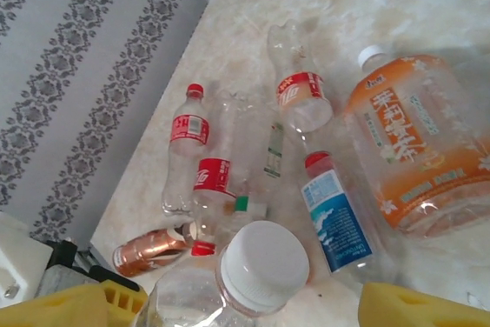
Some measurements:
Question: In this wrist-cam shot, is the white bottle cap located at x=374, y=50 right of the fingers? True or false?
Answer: True

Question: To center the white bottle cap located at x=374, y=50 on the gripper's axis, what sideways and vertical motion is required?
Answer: Right 152 millimetres, up 32 millimetres

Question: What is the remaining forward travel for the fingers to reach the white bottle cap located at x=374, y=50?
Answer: 309 millimetres

